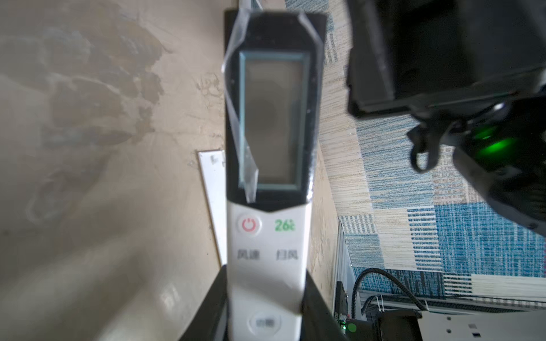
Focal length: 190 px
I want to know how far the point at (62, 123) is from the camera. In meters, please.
Somewhere near 0.076 meters.
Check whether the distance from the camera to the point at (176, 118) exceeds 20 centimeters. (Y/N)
N
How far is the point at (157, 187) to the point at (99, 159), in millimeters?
~31 millimeters
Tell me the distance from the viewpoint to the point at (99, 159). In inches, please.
Its depth is about 3.4 inches.
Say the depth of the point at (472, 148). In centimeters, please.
Maybe 17.9 centimeters.
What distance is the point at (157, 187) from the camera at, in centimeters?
Close to 10.9 centimeters.
